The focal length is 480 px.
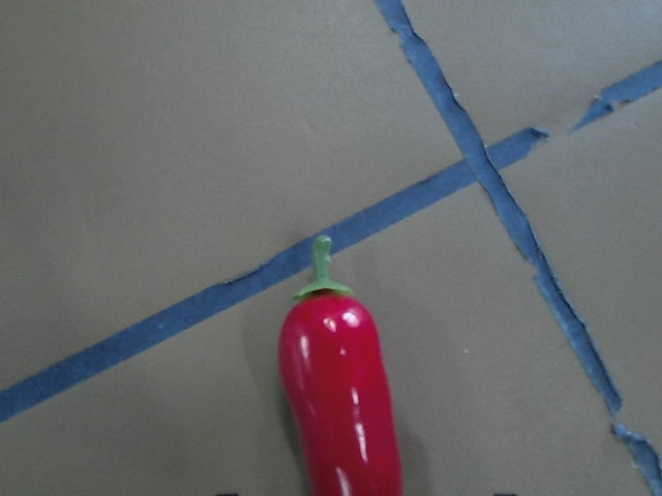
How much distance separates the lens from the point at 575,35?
0.20 meters

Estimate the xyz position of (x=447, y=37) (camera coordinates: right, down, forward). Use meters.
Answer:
(0.047, -0.086, 0.193)

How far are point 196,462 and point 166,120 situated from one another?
126 mm

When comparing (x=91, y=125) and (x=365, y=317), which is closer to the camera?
(x=365, y=317)

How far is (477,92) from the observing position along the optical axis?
19.1 centimetres

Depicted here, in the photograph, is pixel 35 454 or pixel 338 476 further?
pixel 35 454

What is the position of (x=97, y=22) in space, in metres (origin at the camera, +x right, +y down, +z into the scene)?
(-0.091, -0.089, 0.187)

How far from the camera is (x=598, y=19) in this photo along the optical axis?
19.8 centimetres

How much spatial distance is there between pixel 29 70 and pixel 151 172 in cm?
6.2

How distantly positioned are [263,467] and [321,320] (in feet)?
0.20

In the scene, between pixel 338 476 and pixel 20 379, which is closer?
pixel 338 476

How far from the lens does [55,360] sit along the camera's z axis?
0.558 feet

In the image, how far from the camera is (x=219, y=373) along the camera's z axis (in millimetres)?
172

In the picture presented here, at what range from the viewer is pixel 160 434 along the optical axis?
169mm

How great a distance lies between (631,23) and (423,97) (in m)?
0.10

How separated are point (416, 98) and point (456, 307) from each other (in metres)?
0.08

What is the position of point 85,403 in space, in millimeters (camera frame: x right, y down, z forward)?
(-86, 54, 169)

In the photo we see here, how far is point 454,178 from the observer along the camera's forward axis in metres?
0.19

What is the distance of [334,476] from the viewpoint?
14.5cm

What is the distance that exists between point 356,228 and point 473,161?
53 millimetres

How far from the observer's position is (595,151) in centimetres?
19.0
